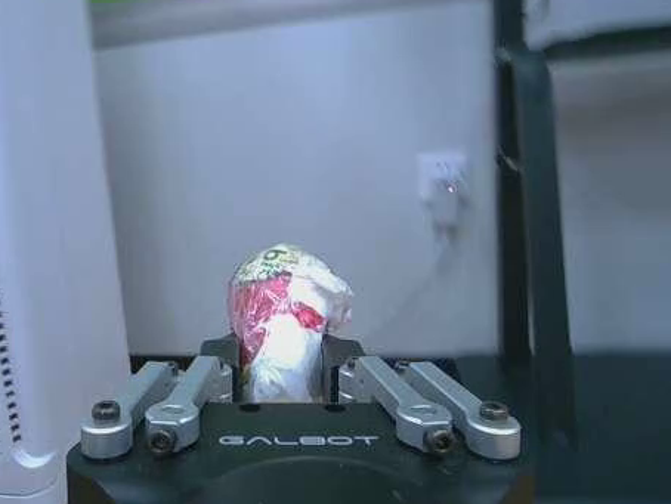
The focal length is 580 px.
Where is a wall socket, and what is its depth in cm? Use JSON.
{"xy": [436, 164], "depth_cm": 101.1}
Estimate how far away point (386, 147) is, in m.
1.027
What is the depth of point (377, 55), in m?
1.006
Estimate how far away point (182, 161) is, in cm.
111.4
